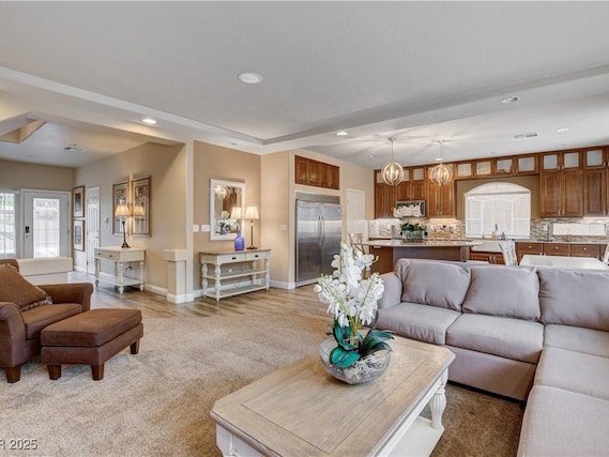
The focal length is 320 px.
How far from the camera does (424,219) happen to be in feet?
26.0

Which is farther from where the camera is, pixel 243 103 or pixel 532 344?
pixel 243 103

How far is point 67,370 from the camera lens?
278cm

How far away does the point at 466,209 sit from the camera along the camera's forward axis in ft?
24.2

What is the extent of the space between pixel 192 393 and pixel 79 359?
969 mm

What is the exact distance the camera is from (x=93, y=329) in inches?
102

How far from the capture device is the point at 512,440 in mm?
1781

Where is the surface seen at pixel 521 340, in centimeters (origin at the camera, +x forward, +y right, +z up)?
(212, 149, -77)

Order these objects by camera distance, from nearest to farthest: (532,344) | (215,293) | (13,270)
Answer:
(532,344)
(13,270)
(215,293)

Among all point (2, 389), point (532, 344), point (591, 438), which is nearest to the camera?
point (591, 438)

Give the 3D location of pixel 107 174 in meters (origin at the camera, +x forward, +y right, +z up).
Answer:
(7.12, -4.26, 1.16)

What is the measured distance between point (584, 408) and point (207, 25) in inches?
121

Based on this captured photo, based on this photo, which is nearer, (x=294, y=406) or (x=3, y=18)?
(x=294, y=406)

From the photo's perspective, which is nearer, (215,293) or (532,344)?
(532,344)

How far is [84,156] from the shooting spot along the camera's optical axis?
7.14m

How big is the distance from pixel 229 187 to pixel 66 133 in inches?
107

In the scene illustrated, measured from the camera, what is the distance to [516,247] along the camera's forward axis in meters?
6.42

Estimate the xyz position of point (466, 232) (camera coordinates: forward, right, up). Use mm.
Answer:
(7374, 3841, -101)

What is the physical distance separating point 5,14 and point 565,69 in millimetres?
4375

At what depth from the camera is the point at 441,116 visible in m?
3.69

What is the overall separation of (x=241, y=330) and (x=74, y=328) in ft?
5.40

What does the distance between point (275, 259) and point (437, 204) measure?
4181mm

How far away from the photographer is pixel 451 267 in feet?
10.0
